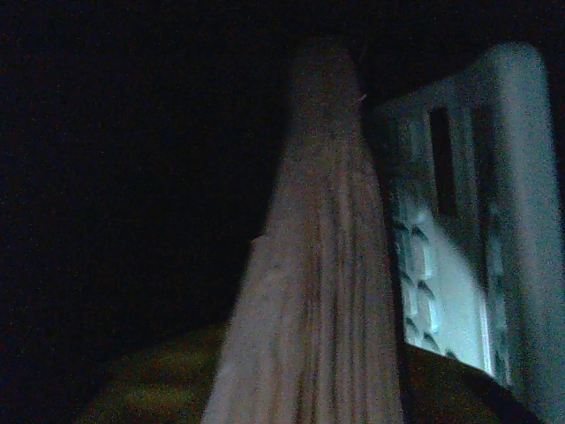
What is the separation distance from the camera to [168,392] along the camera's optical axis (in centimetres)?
6.0

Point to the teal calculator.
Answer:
(446, 265)

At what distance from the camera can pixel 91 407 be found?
0.054 metres

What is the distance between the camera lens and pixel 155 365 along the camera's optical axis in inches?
2.79

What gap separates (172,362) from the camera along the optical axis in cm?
7.2

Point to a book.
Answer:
[309, 265]

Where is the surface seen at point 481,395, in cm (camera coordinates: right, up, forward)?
(3.4, -3.1, 5.7)

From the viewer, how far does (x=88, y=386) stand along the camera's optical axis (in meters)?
0.059

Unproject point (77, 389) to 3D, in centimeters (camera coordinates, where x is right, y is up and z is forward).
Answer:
(-3.5, -3.0, 5.8)

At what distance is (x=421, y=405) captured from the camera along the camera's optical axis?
58 mm

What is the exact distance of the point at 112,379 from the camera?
6.2cm

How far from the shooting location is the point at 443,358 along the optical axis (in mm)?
70
